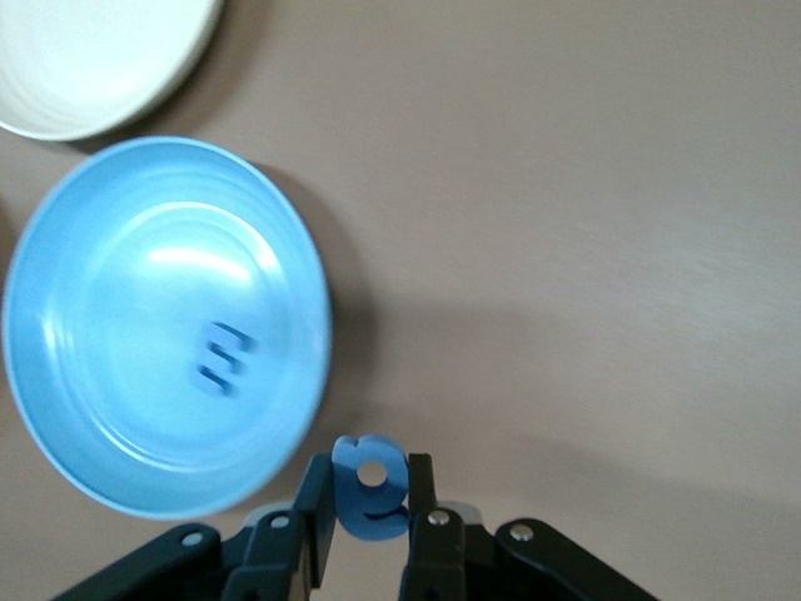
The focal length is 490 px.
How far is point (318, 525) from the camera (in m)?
0.126
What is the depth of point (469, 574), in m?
0.105
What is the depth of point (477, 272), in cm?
24.4
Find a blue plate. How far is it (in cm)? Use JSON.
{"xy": [168, 307], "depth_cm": 28.0}
